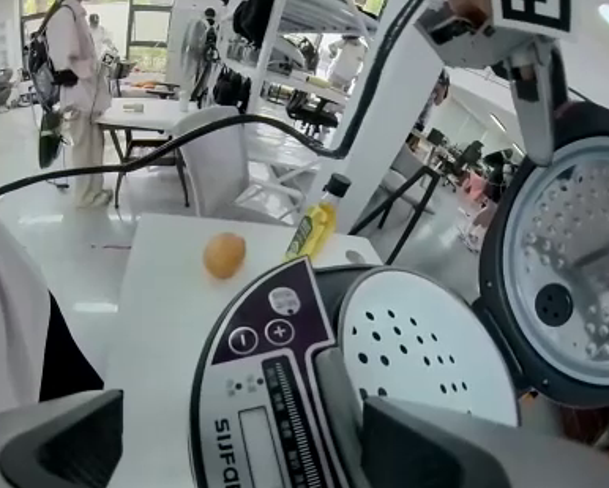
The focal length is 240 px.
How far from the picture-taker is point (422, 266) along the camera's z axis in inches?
76.01

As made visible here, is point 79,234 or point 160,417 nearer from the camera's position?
point 160,417

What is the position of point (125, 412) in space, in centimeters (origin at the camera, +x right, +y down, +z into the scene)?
(-20.0, 19.7, 18.0)

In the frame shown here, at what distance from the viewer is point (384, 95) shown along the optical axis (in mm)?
958

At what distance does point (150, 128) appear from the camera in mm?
1176

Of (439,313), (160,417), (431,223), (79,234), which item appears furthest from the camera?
(431,223)

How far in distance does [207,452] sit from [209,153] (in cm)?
81.0

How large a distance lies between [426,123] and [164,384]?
2.820m

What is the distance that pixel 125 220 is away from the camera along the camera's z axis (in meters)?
1.295

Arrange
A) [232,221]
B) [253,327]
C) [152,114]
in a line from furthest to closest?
[152,114], [232,221], [253,327]

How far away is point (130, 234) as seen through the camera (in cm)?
123.2

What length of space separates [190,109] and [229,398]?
1936mm

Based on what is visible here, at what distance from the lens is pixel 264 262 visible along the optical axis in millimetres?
469

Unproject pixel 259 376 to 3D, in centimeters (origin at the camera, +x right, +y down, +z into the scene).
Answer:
(-1.9, 6.3, 10.1)

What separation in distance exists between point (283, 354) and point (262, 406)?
28 millimetres

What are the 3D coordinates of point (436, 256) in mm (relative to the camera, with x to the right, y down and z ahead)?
(1219, 89, 2180)

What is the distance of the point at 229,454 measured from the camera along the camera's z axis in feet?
0.244

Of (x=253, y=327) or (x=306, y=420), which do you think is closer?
(x=306, y=420)

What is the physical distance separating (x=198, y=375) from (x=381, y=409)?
0.280ft

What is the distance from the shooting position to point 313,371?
0.107 metres

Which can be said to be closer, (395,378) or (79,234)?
(395,378)

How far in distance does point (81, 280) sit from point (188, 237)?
1.048 meters

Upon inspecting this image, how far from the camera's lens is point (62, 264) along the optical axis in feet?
2.893
